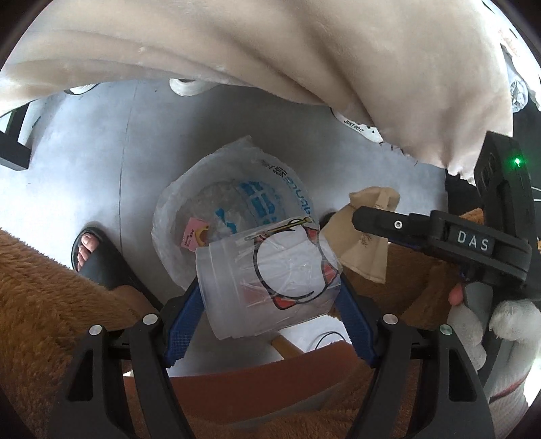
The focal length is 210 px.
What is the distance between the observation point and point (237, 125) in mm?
436

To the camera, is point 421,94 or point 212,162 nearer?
point 421,94

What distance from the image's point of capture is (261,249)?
0.103 meters

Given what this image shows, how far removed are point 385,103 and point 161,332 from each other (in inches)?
8.75

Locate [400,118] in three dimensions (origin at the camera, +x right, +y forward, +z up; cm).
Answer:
(13.2, 16.5, 11.0)

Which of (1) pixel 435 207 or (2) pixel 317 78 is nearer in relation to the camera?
(2) pixel 317 78

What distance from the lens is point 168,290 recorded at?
0.385 meters

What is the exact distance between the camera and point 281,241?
106mm

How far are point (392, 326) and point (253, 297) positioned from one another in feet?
0.204

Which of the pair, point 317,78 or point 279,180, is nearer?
point 317,78

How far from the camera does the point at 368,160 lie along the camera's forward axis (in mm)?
621

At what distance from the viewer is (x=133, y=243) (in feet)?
1.156

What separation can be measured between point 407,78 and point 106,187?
492 mm

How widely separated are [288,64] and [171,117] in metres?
0.373

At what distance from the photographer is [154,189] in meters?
0.369

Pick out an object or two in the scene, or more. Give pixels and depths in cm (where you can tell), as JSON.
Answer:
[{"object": "orange seat", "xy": [257, 382], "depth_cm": 25.0}, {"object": "pink scrap", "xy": [191, 235], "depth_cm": 36.5}, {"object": "paper bag", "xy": [365, 250], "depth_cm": 14.9}, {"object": "clear plastic cup", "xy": [271, 267]}, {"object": "cream cloth", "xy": [271, 51], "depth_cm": 9.4}]

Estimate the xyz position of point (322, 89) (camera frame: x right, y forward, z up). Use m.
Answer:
(0.041, 0.138, 0.109)

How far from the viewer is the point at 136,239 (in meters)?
0.356
